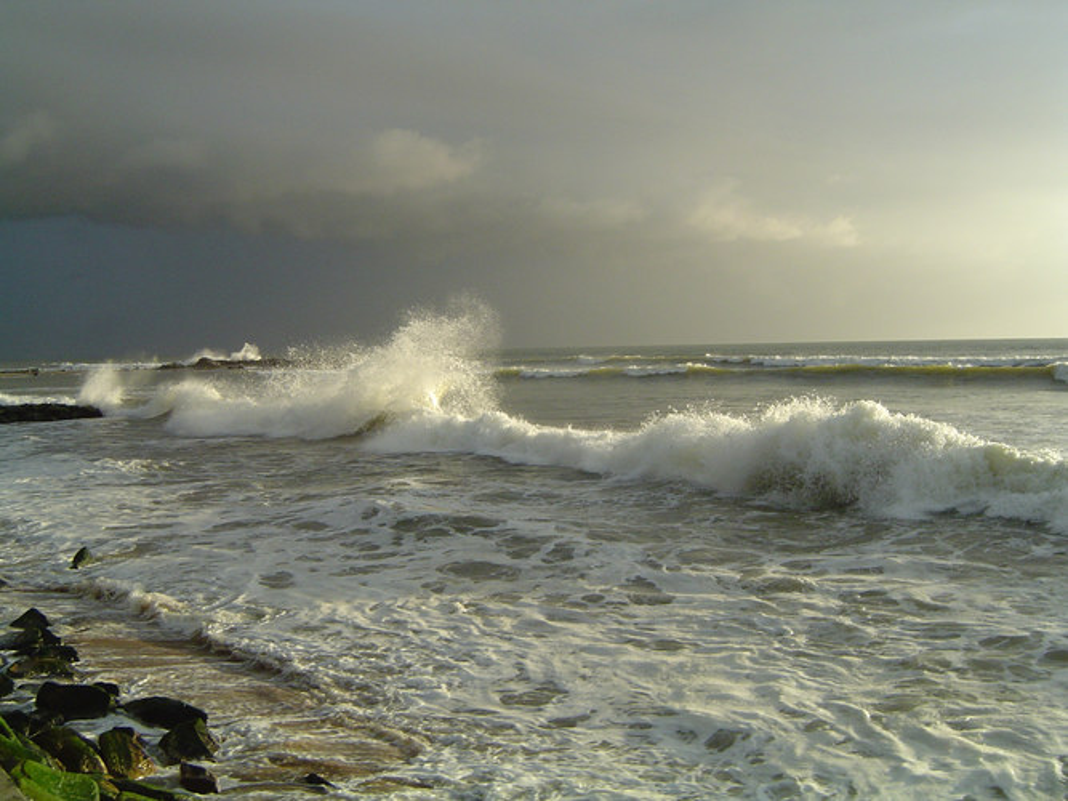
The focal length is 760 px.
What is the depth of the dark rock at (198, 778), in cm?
308.8
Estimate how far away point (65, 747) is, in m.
3.152
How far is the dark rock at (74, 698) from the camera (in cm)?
377.0
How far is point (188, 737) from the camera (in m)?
3.418
